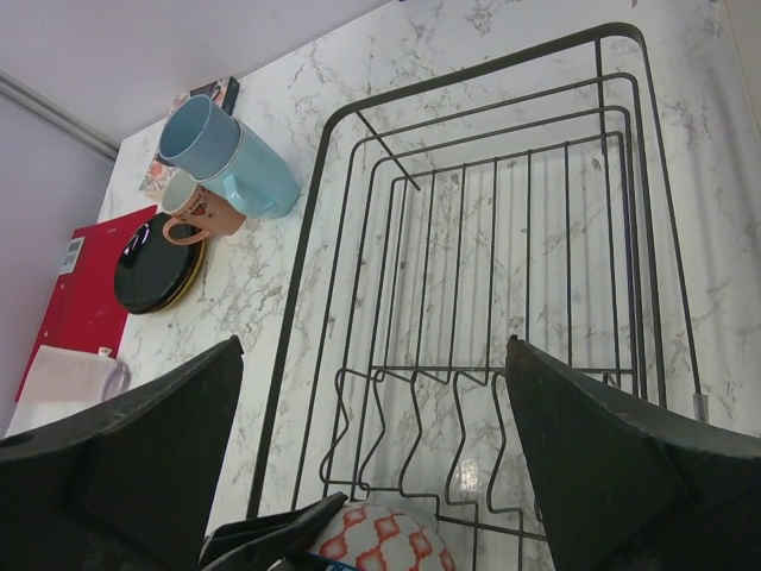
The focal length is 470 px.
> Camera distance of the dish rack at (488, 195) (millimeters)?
434 millimeters
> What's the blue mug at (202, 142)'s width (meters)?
0.08 meters
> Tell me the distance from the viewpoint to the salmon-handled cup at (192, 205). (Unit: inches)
21 inches
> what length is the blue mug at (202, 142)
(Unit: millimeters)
158 millimeters
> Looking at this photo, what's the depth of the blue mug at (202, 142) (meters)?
0.45 meters
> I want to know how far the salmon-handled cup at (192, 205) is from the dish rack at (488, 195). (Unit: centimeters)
34 centimeters
